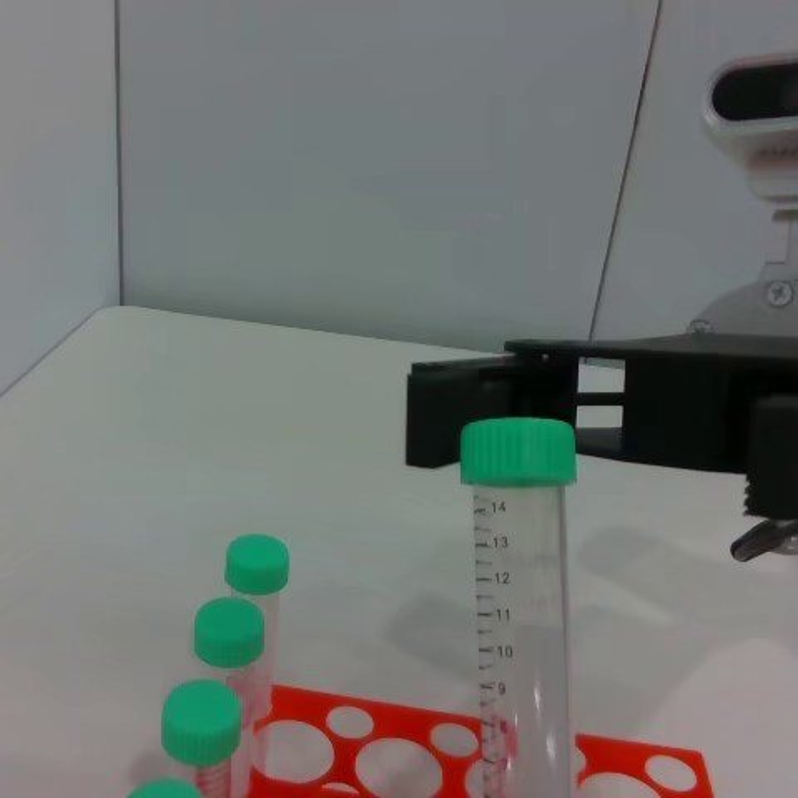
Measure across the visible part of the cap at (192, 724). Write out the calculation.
Actual size ≈ 2.0 cm
Endpoints: (162, 724), (240, 724)
Size in pixels = 240 − 162 = 78 px
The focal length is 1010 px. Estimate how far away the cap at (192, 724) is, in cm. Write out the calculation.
Depth = focal length × actual size ÷ size in pixels = 1010 × 2.0 ÷ 78 = 25.9 cm
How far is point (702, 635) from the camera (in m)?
0.502
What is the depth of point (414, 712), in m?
0.361
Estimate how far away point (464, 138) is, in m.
0.769
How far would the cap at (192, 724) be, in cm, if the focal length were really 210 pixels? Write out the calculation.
Depth = focal length × actual size ÷ size in pixels = 210 × 2.0 ÷ 78 = 5.4 cm
